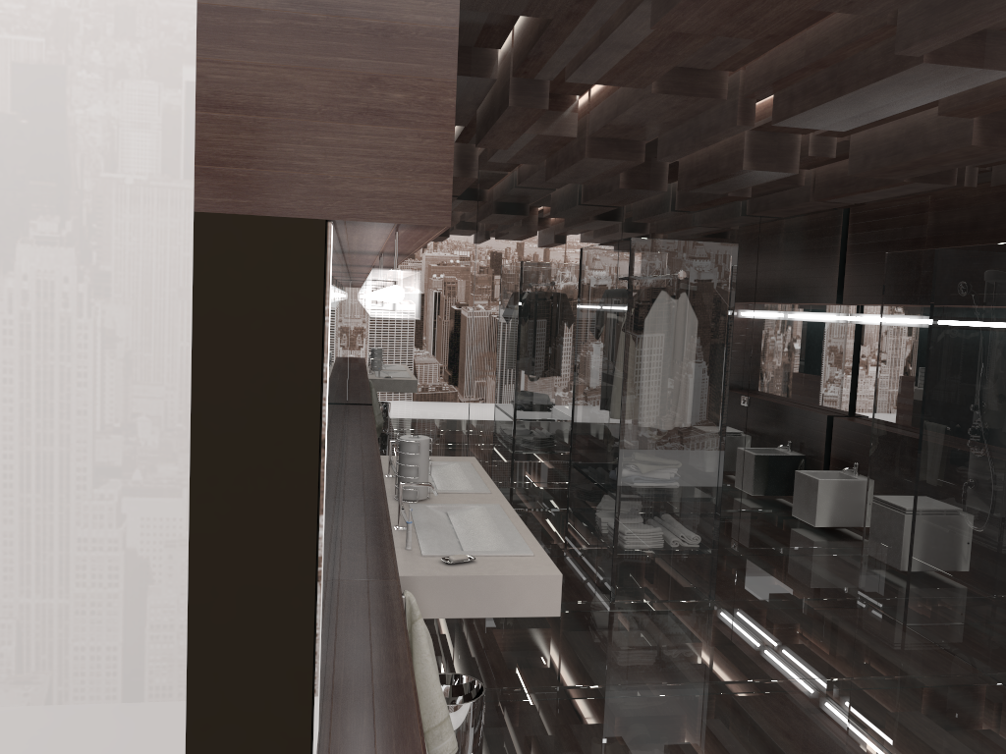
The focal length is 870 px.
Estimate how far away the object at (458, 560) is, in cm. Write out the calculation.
Endpoints: (441, 560), (475, 559)
True span ≈ 10.7 cm
Span in the image = √((475 − 441)² + (560 − 559)²) = 34 px
Distance from the camera = focal length × true span ÷ span in the image = 870 × 10.7 ÷ 34 = 273.8 cm
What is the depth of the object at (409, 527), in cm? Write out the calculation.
Endpoints: (409, 504), (409, 550)
True span ≈ 14.7 cm
Span in the image = 550 − 504 = 46 px
Distance from the camera = focal length × true span ÷ span in the image = 870 × 14.7 ÷ 46 = 278.0 cm
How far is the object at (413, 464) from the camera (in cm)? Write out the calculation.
Endpoints: (413, 435), (413, 502)
True span ≈ 27.0 cm
Span in the image = 502 − 435 = 67 px
Distance from the camera = focal length × true span ÷ span in the image = 870 × 27.0 ÷ 67 = 350.6 cm
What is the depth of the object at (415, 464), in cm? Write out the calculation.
Endpoints: (412, 435), (412, 502)
True span ≈ 26.9 cm
Span in the image = 502 − 435 = 67 px
Distance from the camera = focal length × true span ÷ span in the image = 870 × 26.9 ÷ 67 = 349.3 cm
